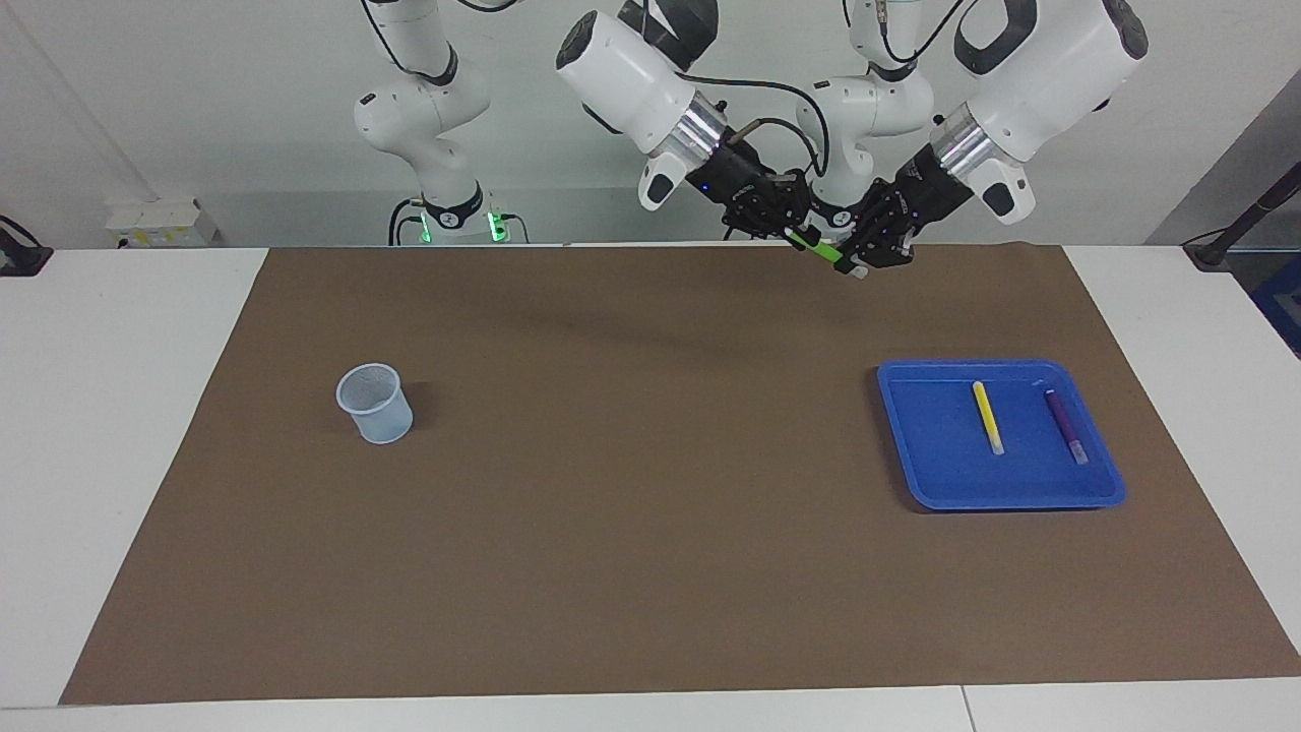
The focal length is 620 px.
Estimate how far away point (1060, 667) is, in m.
0.807
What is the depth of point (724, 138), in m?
0.665
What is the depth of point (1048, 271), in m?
1.223
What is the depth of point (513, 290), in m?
1.170
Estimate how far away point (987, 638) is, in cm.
82.2
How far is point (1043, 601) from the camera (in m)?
0.856
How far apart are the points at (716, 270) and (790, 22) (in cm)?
76.8
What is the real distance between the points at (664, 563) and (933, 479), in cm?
43.2
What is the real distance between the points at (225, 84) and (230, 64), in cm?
7.0
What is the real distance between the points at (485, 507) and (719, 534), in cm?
34.5
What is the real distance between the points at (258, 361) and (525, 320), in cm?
45.3
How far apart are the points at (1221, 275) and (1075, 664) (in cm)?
92.2
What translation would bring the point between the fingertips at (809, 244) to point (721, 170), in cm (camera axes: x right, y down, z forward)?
-12.0, -6.1, -9.7
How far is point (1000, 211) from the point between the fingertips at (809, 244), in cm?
21.3
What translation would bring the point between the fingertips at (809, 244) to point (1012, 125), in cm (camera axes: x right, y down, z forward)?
14.4, -7.6, -18.4
